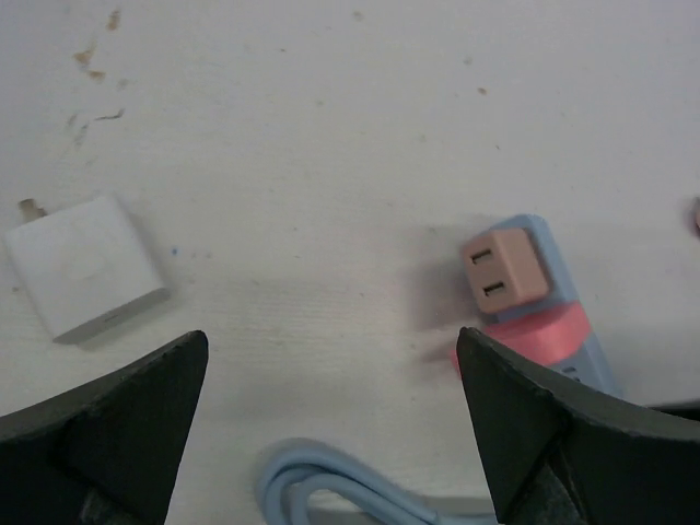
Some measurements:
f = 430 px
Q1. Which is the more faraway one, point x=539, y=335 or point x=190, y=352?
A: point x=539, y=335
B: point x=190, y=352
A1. A

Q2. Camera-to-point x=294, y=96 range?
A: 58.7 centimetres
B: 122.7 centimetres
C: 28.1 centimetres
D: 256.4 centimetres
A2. C

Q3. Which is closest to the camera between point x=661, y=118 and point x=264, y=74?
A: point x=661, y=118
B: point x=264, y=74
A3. B

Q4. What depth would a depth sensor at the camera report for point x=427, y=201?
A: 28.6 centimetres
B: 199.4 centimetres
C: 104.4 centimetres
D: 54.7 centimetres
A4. A

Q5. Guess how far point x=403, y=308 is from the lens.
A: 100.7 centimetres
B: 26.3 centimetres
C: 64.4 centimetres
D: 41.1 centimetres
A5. B

